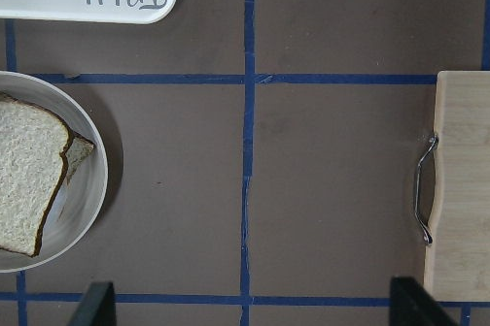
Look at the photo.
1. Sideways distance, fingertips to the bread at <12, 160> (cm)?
left 21.9 centimetres
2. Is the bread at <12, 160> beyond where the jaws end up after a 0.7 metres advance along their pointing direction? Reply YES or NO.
NO
